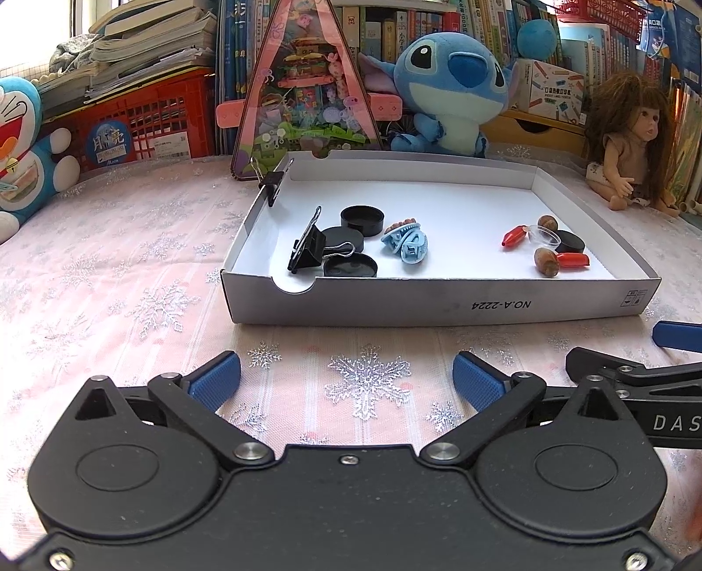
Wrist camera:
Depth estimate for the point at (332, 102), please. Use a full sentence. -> The z-distance from the camera to the point at (332, 102) is 33.4 centimeters.
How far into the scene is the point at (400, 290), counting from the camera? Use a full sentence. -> The camera is separated from the point at (400, 290) by 15.4 centimeters.
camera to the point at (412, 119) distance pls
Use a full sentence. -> The distance from the camera to the point at (412, 119) comes out to 36.8 centimeters.
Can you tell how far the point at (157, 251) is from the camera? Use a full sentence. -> The point at (157, 251) appears at a camera distance of 23.0 centimeters.
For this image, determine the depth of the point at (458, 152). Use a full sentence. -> From the viewpoint of this photo, the point at (458, 152) is 35.4 centimeters away.
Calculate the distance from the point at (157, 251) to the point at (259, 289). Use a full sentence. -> Taking depth into account, the point at (157, 251) and the point at (259, 289) are 13.6 centimeters apart.
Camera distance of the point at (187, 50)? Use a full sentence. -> In this image, the depth of the point at (187, 50) is roughly 31.5 centimeters.
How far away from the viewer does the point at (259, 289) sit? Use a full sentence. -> As far as I can tell, the point at (259, 289) is 15.4 centimeters from the camera.
